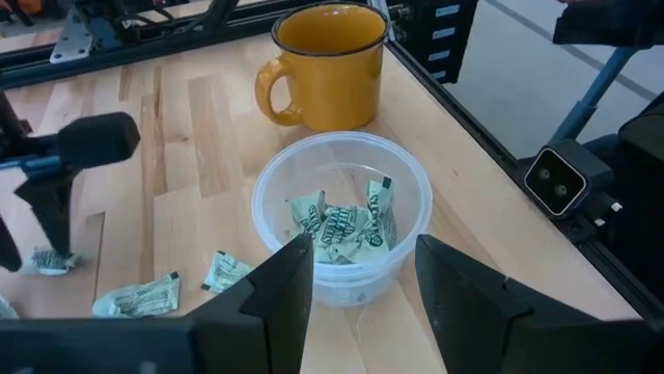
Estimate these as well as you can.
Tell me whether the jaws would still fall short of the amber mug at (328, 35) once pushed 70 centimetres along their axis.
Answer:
No.
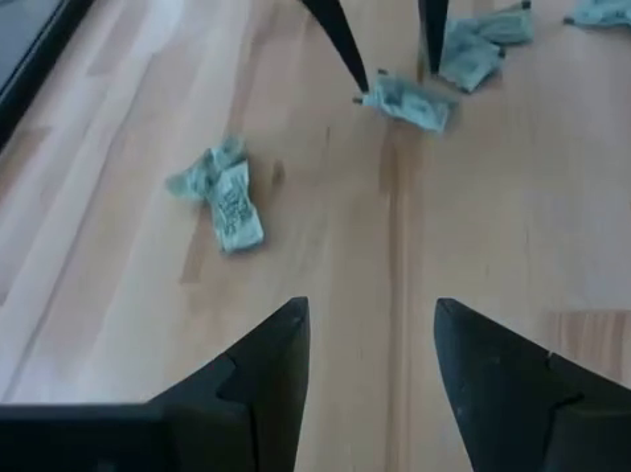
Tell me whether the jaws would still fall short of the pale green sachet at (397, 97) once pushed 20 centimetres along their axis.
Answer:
No.
